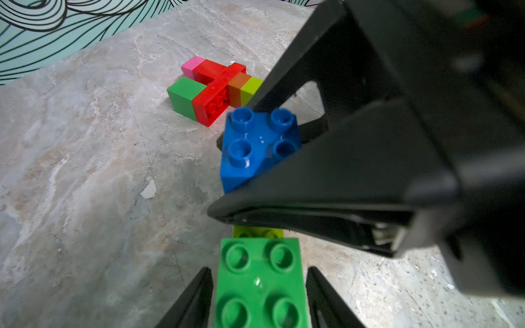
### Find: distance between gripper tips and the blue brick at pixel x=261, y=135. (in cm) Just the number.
6.6

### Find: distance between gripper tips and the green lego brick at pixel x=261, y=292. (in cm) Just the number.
3.0

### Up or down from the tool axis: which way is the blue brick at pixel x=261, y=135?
up

